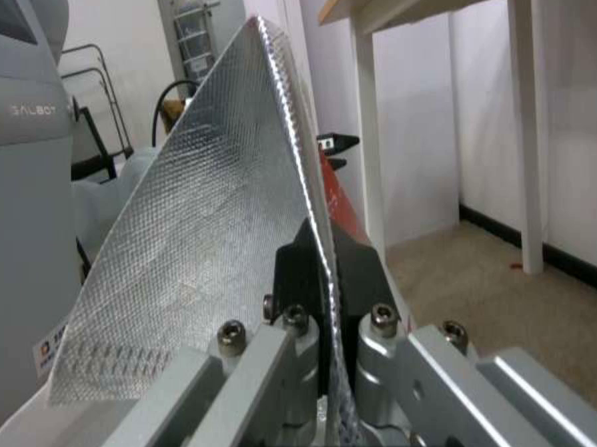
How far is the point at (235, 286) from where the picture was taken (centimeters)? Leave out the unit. 18.5
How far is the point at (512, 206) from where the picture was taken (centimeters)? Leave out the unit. 115.0
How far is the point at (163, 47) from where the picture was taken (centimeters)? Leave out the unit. 272.5
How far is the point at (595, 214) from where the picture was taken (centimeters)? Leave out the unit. 86.4
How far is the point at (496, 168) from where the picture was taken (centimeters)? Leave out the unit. 119.0
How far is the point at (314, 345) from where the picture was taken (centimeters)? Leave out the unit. 9.0
